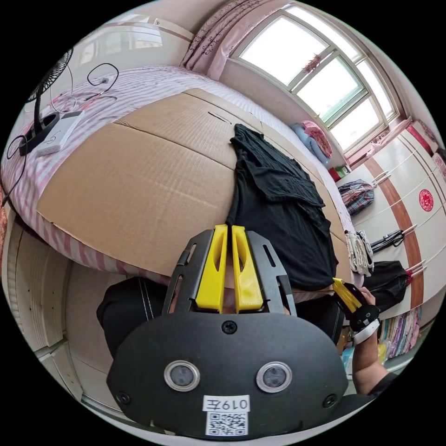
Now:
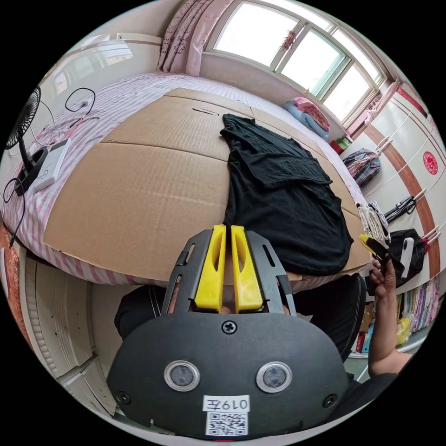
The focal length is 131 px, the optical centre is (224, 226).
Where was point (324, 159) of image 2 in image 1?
[321, 184]
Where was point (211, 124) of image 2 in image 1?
[223, 130]
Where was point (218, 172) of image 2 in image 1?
[224, 178]
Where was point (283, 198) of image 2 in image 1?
[279, 212]
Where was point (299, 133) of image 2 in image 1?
[301, 155]
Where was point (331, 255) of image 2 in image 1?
[317, 272]
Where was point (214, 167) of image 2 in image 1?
[221, 173]
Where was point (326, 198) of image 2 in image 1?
[317, 219]
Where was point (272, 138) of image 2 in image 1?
[276, 155]
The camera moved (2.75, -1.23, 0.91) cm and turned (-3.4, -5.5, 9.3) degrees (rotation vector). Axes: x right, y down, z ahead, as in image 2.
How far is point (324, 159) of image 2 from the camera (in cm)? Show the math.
Same point in image 1: (321, 184)
Lens distortion: too large to triangulate
Estimated depth ≈ 94.8 cm
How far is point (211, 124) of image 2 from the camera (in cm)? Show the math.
Same point in image 1: (223, 130)
Lens distortion: too large to triangulate
Estimated depth ≈ 50.1 cm
